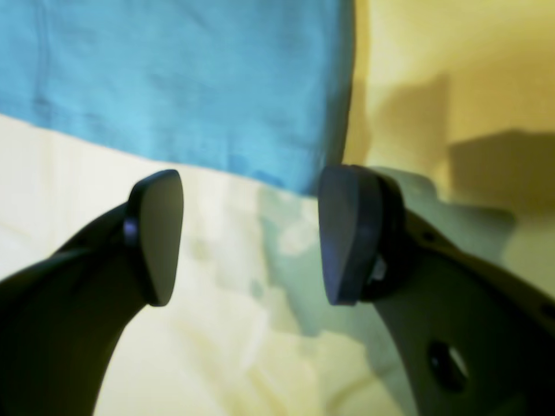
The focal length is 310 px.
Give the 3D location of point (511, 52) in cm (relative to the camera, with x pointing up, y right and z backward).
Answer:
(5.1, 7.7, -10.8)

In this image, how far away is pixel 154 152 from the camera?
0.186 m

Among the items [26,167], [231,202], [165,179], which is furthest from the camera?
[26,167]

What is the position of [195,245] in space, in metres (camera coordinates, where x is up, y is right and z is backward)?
(-0.023, -0.050, -0.188)

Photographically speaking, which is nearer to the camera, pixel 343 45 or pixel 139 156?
pixel 343 45

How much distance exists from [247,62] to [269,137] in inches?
1.44

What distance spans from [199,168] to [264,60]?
0.217 feet

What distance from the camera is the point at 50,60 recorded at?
21.2 cm

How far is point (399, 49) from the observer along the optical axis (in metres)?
0.122

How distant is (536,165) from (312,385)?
0.143 meters

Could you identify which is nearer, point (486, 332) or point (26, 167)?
point (486, 332)

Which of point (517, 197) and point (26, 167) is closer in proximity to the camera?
point (517, 197)

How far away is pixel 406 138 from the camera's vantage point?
0.418 ft

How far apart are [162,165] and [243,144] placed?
5.9 centimetres

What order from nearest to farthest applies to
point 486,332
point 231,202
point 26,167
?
1. point 486,332
2. point 231,202
3. point 26,167

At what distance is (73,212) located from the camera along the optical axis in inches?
9.37

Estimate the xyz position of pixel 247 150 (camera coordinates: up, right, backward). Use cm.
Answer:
(2.9, -1.6, -15.8)

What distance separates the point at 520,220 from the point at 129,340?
25.2cm

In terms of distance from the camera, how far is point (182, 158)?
17.8 cm

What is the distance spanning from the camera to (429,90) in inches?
4.73

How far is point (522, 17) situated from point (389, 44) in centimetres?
4.0

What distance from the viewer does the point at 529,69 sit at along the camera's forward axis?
0.107 meters

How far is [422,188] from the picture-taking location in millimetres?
128
